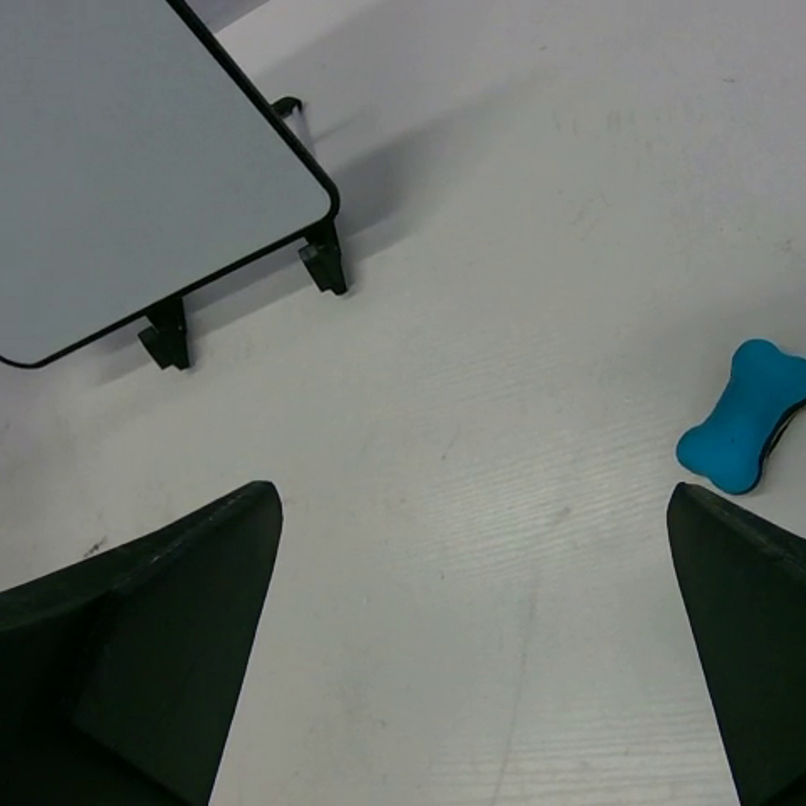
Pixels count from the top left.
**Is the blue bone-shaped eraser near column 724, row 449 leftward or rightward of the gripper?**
Right.

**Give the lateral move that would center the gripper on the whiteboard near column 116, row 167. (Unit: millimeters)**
Left 201mm.

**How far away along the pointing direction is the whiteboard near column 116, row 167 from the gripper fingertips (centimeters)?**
26.2cm.

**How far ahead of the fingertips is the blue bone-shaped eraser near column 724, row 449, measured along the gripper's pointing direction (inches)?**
3.8in.

